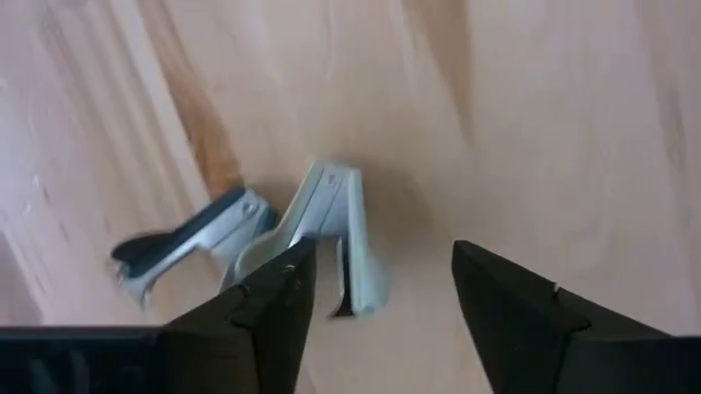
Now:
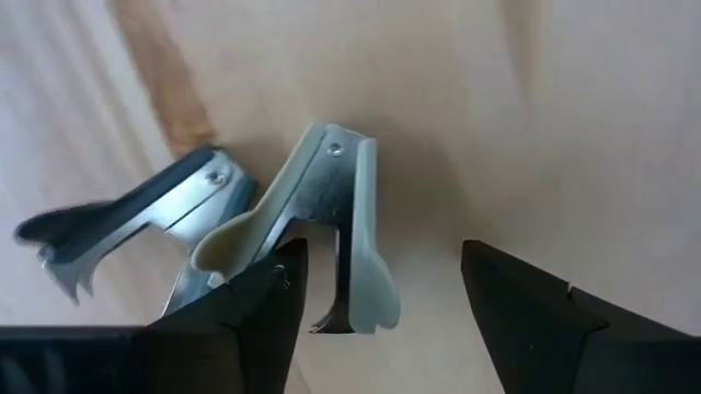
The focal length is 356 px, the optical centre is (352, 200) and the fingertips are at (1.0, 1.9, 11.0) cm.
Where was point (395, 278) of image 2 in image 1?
[387, 273]
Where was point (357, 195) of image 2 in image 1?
[351, 212]
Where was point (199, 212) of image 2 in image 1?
[235, 235]
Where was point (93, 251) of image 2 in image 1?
[156, 268]
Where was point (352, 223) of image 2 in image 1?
[349, 234]
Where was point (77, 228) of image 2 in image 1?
[148, 250]
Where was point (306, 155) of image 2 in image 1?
[310, 186]
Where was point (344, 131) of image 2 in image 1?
[339, 170]
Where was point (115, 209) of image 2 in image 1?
[176, 235]
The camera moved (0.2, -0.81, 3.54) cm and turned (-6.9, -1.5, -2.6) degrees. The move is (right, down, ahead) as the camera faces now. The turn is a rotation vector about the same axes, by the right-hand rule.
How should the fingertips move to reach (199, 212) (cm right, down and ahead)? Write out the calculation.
Match in image 1: (235, 235)
Lens distortion: small
With the camera's turn undone = (235, 235) rotated by (6.9, 1.5, 2.6) degrees = (245, 187)
Disparity in x = 245 - 199 = 46 px
Pixels from centre = 245 - 352 = -107 px
Depth = (focal length * move right - pixels from centre * move ahead) / disparity = (356 * 0.2 - (-107) * 3.54) / 46 = (71.2 - (-378.78)) / 46 = 449.98 / 46 = 9.8 cm
Right of the camera = (x - centre x) * depth / focal length = (199 - 352) * 9.8 / 356 = -4.2 cm
Down from the camera = (y - centre y) * depth / focal length = (212 - 200) * 9.8 / 356 = 0.3 cm
From the fingertips = (right, down, depth) - fingertips = (-4.2, 0.3, 9.8) - (1.0, 1.9, 11.0) = (-5.2, -1.6, -1.2) cm
Would the fingertips close on that exact spot? no
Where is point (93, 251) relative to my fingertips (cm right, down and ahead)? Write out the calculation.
Match in image 1: (156, 268)
Lens distortion: small
With the camera's turn undone = (156, 268) rotated by (6.9, 1.5, 2.6) degrees = (169, 215)
Disparity in x = 169 - 93 = 76 px
Pixels from centre = 169 - 352 = -183 px
Depth = (focal length * move right - pixels from centre * move ahead) / disparity = (356 * 0.2 - (-183) * 3.54) / 76 = (71.2 - (-647.82)) / 76 = 719.02 / 76 = 9.5 cm
Right of the camera = (x - centre x) * depth / focal length = (93 - 352) * 9.5 / 356 = -6.9 cm
Down from the camera = (y - centre y) * depth / focal length = (251 - 200) * 9.5 / 356 = 1.4 cm
From the fingertips = (right, down, depth) - fingertips = (-6.9, 1.4, 9.5) - (1.0, 1.9, 11.0) = (-7.9, -0.5, -1.5) cm
Would the fingertips close on that exact spot? no
